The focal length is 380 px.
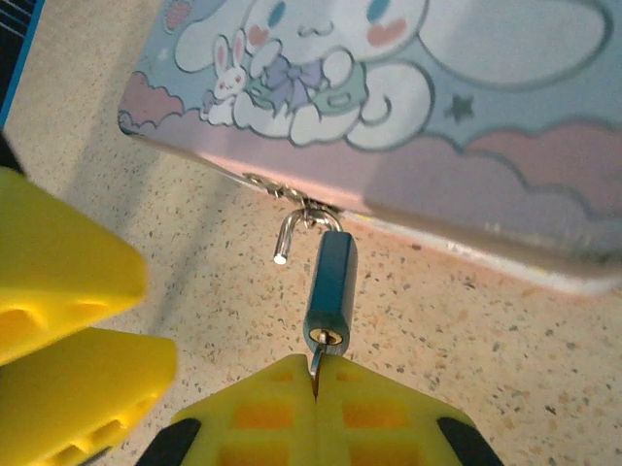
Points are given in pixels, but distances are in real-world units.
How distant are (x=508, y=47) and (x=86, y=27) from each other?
1.600ft

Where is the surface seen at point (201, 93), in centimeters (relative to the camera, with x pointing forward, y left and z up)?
(12.1, 3.5, 4.6)

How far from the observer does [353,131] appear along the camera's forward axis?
3.35 inches

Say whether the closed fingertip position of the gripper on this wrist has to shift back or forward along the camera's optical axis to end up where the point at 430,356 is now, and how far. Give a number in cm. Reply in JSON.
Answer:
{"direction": "forward", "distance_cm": 4.3}

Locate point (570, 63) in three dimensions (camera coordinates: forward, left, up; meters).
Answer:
(0.062, -0.043, 0.029)

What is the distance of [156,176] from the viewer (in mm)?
262

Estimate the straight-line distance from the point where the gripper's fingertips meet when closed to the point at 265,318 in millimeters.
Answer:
90

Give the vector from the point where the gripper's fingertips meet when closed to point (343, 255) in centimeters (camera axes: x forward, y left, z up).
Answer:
(0.3, -0.6, 3.0)

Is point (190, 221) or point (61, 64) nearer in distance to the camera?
point (190, 221)

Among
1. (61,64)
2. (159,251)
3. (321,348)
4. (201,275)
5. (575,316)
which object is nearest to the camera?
(321,348)

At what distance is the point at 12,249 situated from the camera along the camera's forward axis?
7.3 centimetres

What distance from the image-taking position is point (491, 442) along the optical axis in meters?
0.12

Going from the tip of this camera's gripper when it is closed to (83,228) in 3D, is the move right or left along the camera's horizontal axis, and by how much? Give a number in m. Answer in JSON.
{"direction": "left", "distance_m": 0.056}

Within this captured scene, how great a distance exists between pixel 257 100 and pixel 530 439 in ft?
0.42

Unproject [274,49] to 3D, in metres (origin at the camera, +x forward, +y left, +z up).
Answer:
(0.105, 0.011, 0.052)

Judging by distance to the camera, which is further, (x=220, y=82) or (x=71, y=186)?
(x=71, y=186)

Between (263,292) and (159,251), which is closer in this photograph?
(263,292)

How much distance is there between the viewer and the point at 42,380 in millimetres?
118

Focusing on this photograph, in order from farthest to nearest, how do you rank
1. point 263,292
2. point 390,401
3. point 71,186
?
point 71,186
point 263,292
point 390,401

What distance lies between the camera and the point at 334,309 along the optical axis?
88 millimetres

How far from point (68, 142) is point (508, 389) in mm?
409

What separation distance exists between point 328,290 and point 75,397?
0.09 metres

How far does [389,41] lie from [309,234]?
0.10 meters

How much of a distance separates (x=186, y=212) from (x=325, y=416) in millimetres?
193

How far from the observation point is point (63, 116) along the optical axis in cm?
38.6

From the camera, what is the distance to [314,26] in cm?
9.8

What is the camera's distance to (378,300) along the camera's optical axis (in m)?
0.15
